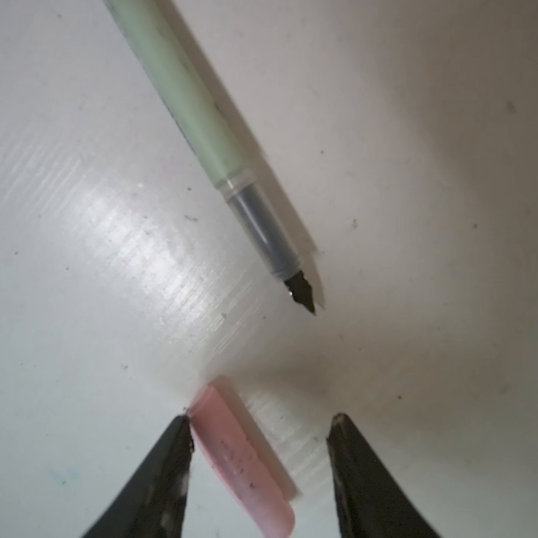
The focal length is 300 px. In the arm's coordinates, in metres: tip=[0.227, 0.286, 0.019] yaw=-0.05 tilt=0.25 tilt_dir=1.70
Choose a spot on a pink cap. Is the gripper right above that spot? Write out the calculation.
Pink cap: at (238, 456)
Where the gripper would land: (258, 405)
Gap right in the image ≈ -0.006 m
Gap up in the image ≈ -0.012 m
Image right, in the arm's axes = (cos(yaw), sin(yaw)) = (cos(-0.05), sin(-0.05)) = (0.999, -0.050)
Image up, in the arm's axes = (-sin(yaw), cos(yaw)) = (0.050, 0.999)
Move = gap right · image right + gap up · image up = -0.006 · (0.999, -0.050) + (-0.012) · (0.050, 0.999) = (-0.007, -0.012) m
New position = tip + move = (0.227, 0.286) + (-0.007, -0.012) = (0.220, 0.274) m
Distance to move = √((-0.007)² + (-0.012)²) = 0.014 m
Lined up (within 0.02 m)? 0.014 < 0.02, so yes
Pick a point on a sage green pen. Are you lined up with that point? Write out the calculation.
Sage green pen: at (191, 106)
Where the gripper would land: (258, 405)
Gap right in the image ≈ -0.016 m
Gap up in the image ≈ 0.088 m
Image right, in the arm's axes = (cos(yaw), sin(yaw)) = (cos(-0.05), sin(-0.05)) = (0.999, -0.050)
Image up, in the arm's axes = (-sin(yaw), cos(yaw)) = (0.050, 0.999)
Move = gap right · image right + gap up · image up = -0.016 · (0.999, -0.050) + 0.088 · (0.050, 0.999) = (-0.012, 0.089) m
New position = tip + move = (0.227, 0.286) + (-0.012, 0.089) = (0.215, 0.375) m
Distance to move = √((-0.012)² + 0.089²) = 0.090 m
Lined up (within 0.02 m)? 0.090 ≥ 0.02, so no
